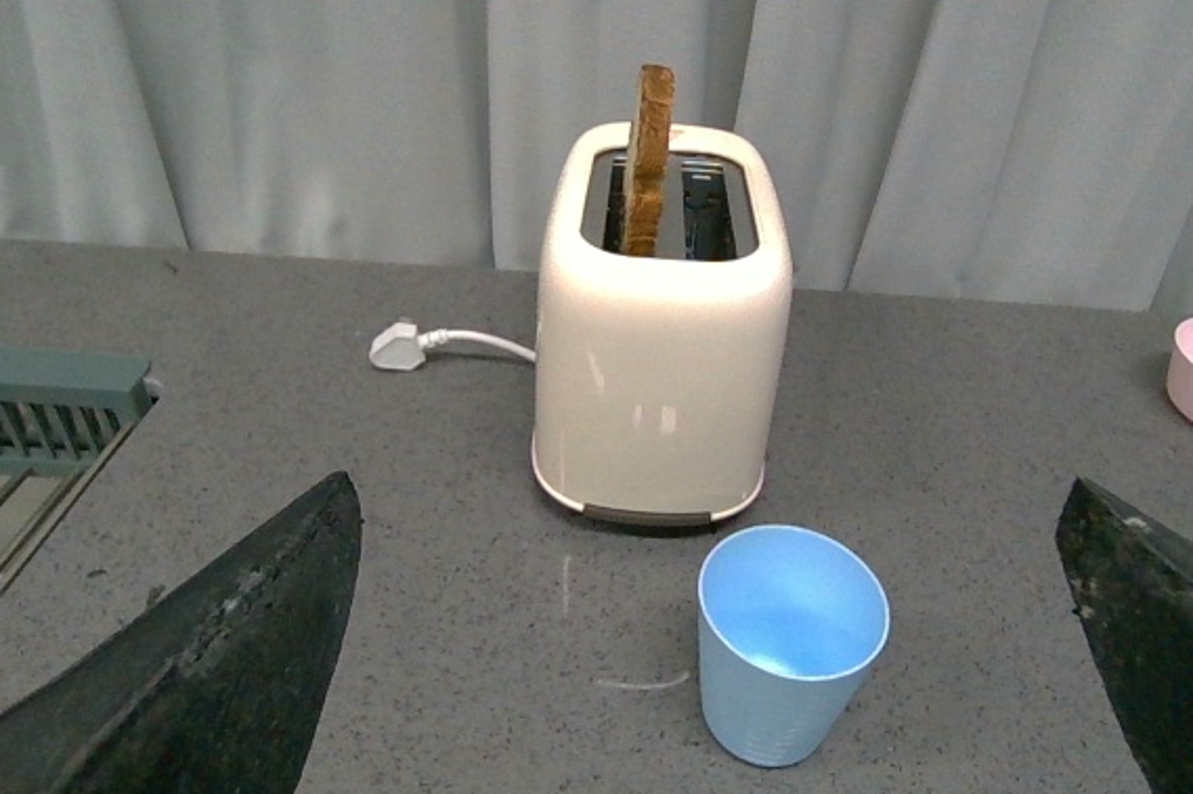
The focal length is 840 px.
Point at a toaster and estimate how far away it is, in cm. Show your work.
Position in the image: (665, 348)
Edge pixels: (538, 317), (785, 331)
Size in the image = sqrt((785 - 538)**2 + (331 - 317)**2) = 247 px
True size ~ 12.6 cm
Depth = focal length * true size / size in the image = 840 * 12.6 / 247 = 42.9 cm
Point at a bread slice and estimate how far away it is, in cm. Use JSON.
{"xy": [653, 153], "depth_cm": 39.3}
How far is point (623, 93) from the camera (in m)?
0.65
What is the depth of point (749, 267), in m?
0.41
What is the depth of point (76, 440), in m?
0.59
